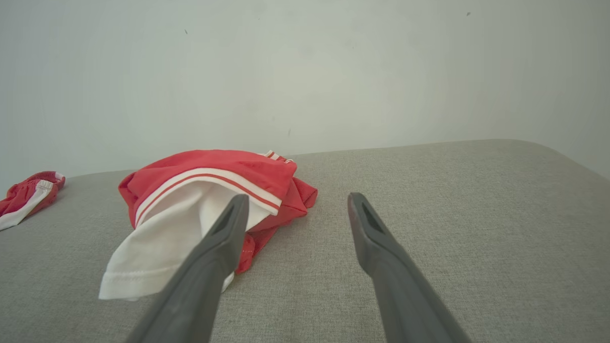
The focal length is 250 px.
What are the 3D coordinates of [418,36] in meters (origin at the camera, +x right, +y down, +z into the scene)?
(0.231, -0.273, 0.512)

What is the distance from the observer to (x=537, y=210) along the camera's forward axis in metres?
0.243

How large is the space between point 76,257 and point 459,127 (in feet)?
2.363

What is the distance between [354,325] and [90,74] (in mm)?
815

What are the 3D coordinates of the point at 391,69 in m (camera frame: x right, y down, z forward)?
(0.186, -0.218, 0.543)

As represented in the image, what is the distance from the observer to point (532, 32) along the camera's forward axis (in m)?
0.477

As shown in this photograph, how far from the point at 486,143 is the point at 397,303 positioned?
1.555 feet

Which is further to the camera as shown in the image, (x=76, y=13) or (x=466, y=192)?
(x=76, y=13)

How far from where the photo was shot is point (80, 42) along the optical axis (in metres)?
0.595

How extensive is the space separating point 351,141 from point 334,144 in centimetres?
4.4

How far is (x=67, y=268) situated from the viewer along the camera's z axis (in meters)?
0.258

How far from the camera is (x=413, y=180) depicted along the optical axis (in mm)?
323

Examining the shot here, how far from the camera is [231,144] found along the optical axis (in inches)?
25.87

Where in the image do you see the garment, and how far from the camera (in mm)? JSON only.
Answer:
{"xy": [206, 195], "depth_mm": 194}

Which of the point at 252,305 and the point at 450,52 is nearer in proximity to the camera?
the point at 252,305

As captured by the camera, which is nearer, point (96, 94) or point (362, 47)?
point (362, 47)

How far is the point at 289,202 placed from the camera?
0.245 metres

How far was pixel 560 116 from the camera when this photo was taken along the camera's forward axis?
1.710 feet
